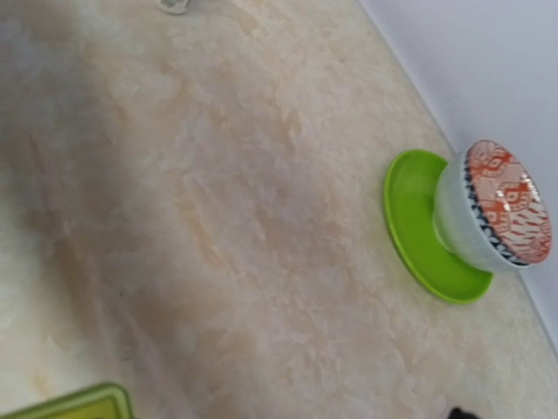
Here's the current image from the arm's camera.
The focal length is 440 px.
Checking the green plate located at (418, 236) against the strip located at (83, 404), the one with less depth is the strip.
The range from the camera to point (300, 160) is 358 mm.
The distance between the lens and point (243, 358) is 268 mm.
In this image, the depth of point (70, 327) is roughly 224 mm.
